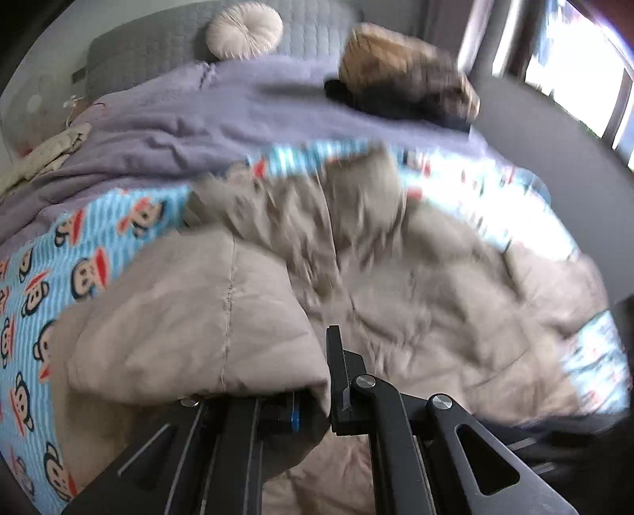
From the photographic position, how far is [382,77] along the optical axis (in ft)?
1.486

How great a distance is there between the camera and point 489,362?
0.611 ft

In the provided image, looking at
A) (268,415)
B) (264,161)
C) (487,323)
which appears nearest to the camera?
(268,415)

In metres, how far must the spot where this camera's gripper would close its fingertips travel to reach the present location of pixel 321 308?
0.075

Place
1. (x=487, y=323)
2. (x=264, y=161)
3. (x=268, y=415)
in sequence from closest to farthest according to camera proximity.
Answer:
(x=268, y=415) → (x=487, y=323) → (x=264, y=161)

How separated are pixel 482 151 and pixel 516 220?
11.28 inches

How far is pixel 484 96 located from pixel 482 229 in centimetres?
108.6

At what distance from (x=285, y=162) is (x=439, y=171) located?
11.24 inches

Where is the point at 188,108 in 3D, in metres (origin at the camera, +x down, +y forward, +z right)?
(-0.395, 0.452, -0.325)

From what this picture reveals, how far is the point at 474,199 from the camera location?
0.402m

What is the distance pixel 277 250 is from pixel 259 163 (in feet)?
0.600

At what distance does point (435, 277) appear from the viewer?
0.230 m

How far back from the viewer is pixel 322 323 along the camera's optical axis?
198mm

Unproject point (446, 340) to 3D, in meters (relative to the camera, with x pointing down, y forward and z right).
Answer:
(0.068, 0.198, 0.119)

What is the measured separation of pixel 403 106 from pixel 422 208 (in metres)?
0.448

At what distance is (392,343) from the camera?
0.193 metres

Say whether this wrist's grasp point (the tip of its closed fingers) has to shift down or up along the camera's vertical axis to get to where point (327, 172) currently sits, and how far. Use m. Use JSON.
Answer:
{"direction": "up", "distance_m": 0.136}

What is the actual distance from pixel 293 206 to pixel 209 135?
306 millimetres

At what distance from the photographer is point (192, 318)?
0.254 feet

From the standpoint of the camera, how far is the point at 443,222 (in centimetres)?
26.7

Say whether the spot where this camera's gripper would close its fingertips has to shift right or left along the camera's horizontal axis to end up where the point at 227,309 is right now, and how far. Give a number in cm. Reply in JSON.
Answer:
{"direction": "left", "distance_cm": 3.3}

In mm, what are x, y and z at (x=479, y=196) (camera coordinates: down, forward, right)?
(-145, 411, 331)

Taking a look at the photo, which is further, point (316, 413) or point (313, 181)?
point (313, 181)

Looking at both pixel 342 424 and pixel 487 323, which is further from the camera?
pixel 487 323

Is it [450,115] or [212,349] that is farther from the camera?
[450,115]

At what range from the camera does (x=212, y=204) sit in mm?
211

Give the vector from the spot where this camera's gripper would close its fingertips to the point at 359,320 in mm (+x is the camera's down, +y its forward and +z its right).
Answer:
(10, 71, 35)
